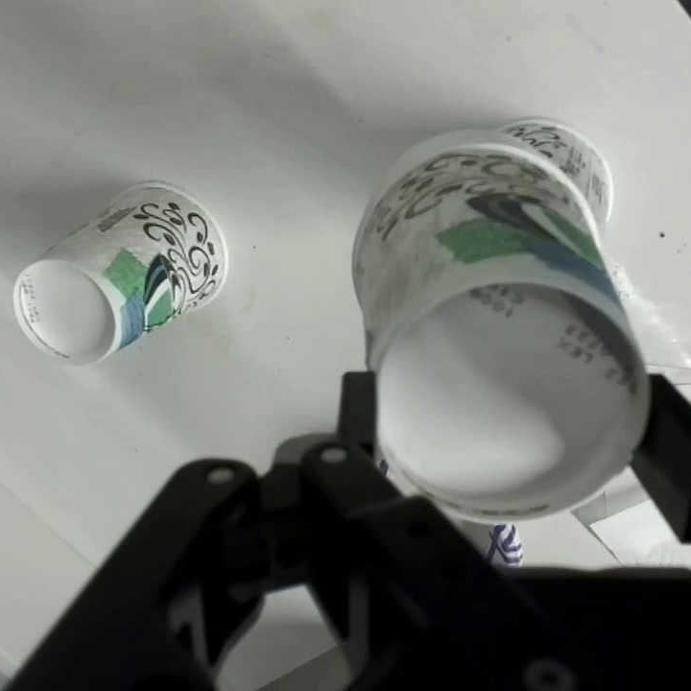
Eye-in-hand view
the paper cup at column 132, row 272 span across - 2.7in
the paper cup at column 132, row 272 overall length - 5.1in
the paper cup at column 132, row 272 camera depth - 14.6in
